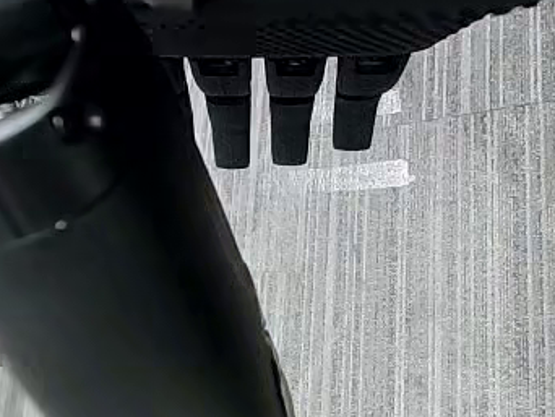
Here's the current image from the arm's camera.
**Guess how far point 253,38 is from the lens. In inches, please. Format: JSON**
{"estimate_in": 3.0}

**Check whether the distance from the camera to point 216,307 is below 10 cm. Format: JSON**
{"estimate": true}

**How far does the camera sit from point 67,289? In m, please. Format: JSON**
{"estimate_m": 0.055}

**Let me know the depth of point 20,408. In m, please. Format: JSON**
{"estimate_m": 1.165}

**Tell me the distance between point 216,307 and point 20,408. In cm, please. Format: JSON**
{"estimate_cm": 133.6}

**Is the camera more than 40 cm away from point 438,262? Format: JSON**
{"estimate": true}

